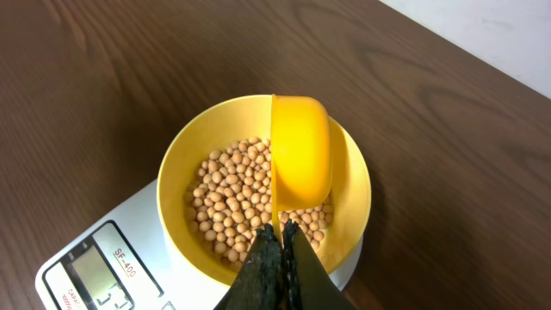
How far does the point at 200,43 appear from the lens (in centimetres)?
32.5

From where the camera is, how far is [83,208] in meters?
0.224

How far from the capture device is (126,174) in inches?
9.49

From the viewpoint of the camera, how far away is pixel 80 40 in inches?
12.34

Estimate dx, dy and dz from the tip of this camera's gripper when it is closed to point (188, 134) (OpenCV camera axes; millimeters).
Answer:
(-51, -46, 76)

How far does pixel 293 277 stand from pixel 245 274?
0.013 metres

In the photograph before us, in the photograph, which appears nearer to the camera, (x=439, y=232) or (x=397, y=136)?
(x=439, y=232)

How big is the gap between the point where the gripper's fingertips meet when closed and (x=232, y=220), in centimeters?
8.1

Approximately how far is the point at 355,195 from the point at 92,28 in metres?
0.350

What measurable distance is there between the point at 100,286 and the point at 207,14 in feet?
1.034

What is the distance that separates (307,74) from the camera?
1.027 feet

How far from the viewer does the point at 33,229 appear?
0.214 metres

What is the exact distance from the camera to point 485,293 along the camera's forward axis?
0.214 metres

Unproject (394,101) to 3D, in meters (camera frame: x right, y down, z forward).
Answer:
(0.132, -0.057, 0.302)

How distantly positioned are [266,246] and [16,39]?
392 millimetres

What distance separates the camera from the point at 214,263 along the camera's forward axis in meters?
0.153

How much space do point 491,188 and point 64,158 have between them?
0.390 metres

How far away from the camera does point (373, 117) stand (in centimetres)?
29.0

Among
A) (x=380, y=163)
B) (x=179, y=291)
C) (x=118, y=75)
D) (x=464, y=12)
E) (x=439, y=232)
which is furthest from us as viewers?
(x=464, y=12)

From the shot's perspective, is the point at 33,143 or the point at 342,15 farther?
the point at 342,15

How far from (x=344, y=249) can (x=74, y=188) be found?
222mm

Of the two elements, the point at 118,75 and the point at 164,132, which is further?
the point at 118,75

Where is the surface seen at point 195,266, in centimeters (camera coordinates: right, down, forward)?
(-3.7, 5.4, 13.2)

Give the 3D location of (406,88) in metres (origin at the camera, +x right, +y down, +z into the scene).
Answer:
(0.151, -0.074, 0.313)

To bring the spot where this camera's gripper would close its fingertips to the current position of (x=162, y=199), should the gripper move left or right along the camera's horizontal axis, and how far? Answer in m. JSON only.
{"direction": "left", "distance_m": 0.059}

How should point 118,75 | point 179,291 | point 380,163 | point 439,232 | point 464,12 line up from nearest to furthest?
point 179,291 < point 439,232 < point 380,163 < point 118,75 < point 464,12

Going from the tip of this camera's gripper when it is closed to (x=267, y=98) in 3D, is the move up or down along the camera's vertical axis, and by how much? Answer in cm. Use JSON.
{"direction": "up", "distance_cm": 7.0}
